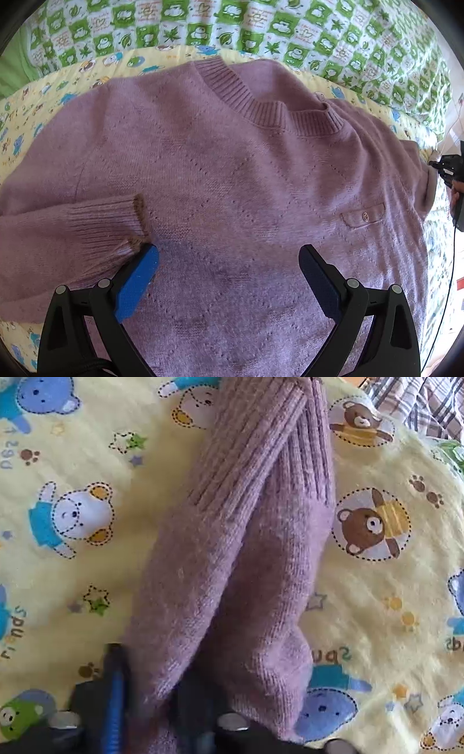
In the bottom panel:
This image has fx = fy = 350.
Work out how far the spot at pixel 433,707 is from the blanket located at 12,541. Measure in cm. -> 18.9
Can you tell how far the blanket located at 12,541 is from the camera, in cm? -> 12.3
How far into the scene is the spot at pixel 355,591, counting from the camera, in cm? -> 12.4
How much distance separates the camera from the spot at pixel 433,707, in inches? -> 4.9
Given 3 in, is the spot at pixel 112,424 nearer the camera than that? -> Nope
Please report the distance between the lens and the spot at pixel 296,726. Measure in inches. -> 4.6
